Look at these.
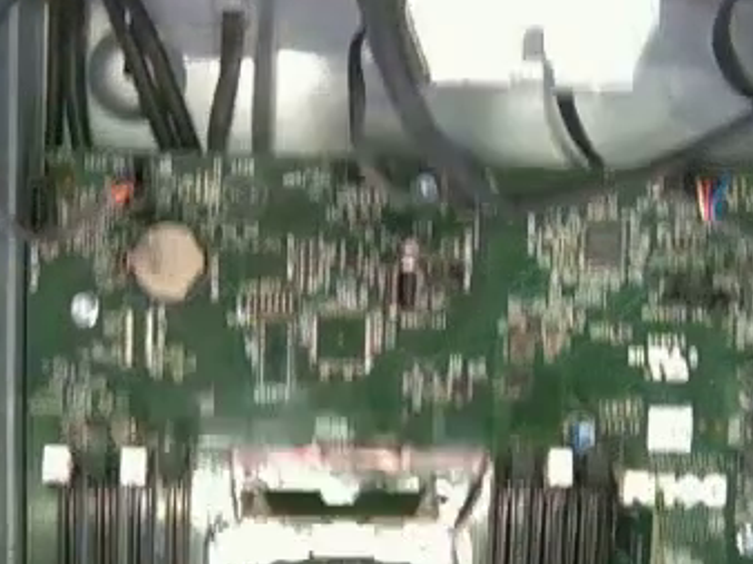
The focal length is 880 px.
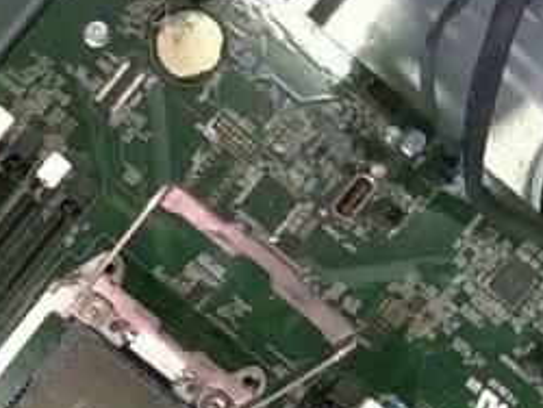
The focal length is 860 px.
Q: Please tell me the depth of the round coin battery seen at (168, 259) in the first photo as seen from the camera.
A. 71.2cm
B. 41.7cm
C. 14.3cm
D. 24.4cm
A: D
